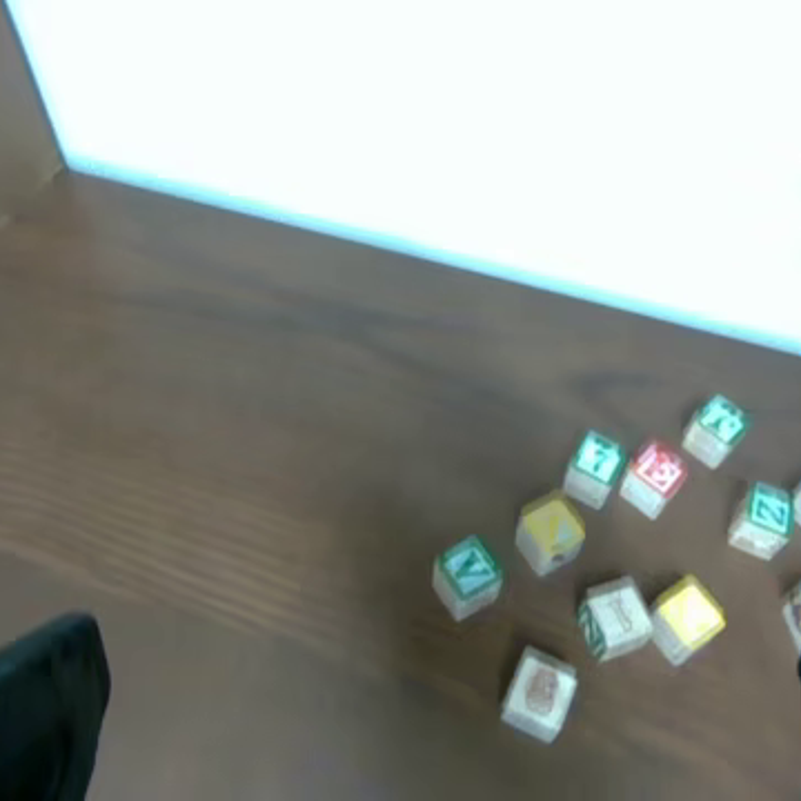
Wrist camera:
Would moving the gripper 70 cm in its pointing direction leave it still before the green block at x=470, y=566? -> No
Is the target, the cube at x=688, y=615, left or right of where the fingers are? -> Right
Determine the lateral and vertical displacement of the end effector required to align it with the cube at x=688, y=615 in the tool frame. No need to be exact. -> Right 0.14 m, down 0.22 m
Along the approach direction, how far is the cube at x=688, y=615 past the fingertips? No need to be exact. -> 0.25 m
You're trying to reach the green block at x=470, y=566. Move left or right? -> Right
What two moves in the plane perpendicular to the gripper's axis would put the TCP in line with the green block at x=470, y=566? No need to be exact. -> Right 0.01 m, down 0.20 m
